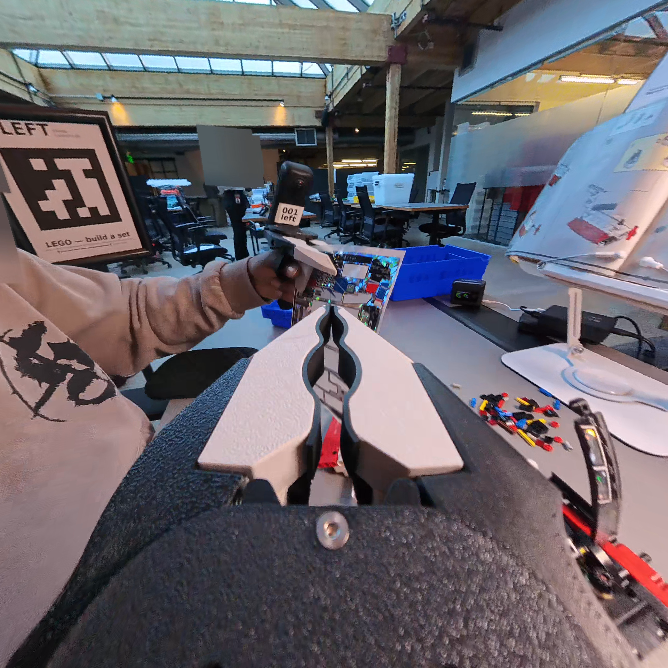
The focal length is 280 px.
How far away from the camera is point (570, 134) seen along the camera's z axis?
3.54 meters

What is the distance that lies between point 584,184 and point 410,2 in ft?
19.57

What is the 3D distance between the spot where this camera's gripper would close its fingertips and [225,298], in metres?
0.33

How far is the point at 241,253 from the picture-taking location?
408.0 cm

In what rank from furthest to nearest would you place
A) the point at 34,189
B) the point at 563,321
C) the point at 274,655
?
the point at 34,189 > the point at 563,321 > the point at 274,655

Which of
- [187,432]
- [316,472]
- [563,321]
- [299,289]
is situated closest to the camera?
[187,432]

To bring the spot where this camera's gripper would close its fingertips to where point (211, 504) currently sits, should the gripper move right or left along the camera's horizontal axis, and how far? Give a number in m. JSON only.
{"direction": "left", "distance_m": 0.025}

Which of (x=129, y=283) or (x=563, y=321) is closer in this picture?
(x=129, y=283)

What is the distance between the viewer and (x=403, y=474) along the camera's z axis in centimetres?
6.4

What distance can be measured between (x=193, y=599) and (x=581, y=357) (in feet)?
2.01

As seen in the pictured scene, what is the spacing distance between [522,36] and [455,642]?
20.351ft

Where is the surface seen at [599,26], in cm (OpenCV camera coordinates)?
(288.8, -334.2, 305.1)

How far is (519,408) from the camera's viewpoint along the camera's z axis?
380 mm

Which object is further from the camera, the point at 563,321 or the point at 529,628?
the point at 563,321

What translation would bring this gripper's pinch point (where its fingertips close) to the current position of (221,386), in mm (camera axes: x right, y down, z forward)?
(-34, 30, -67)

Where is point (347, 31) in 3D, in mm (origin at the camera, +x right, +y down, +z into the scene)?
(203, -4709, 4363)

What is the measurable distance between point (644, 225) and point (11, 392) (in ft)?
2.24

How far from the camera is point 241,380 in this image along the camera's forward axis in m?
0.09

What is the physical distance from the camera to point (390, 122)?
4924 millimetres

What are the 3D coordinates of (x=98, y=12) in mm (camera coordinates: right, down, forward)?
(-3061, -4184, 3650)

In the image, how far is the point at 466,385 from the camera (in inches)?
16.89

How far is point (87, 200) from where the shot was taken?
0.64 meters

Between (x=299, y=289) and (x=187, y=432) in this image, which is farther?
(x=299, y=289)

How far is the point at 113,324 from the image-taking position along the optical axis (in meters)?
0.41

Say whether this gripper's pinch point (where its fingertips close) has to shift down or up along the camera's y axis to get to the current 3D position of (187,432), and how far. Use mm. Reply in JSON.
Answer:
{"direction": "down", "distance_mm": 39}

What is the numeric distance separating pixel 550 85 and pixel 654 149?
5313 millimetres

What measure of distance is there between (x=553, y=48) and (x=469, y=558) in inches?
225.15
